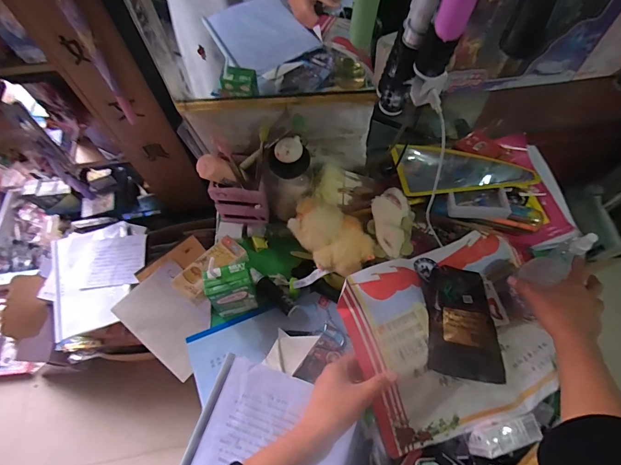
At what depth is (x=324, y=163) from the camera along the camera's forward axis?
2.126 feet

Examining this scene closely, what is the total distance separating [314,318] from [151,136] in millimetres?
661

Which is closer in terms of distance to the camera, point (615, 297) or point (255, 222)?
point (255, 222)

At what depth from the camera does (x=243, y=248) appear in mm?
629

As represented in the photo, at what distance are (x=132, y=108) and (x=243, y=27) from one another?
37.1cm

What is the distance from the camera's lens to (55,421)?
123.9cm

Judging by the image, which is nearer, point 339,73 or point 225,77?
point 225,77

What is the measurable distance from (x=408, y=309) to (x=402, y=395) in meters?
0.11

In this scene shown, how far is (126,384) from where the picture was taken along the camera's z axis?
1.25 meters

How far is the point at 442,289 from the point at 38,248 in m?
1.49

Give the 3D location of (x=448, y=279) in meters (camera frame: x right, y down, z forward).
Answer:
(0.197, 0.067, 0.506)

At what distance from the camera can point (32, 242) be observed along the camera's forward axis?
55.59 inches

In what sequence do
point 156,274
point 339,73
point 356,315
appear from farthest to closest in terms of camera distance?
1. point 156,274
2. point 339,73
3. point 356,315

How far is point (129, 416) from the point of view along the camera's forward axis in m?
1.25

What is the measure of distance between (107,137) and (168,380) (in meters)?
0.80

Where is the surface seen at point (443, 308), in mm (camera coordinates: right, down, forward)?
(181, 103, 482)

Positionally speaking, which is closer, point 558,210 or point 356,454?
point 356,454

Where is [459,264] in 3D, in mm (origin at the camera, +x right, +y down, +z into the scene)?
(238, 51, 564)

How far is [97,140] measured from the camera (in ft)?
3.17

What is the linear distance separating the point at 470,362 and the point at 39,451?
4.693ft

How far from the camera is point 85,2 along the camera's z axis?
2.131ft

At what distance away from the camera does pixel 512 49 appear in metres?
0.68

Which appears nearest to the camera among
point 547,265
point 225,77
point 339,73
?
point 547,265
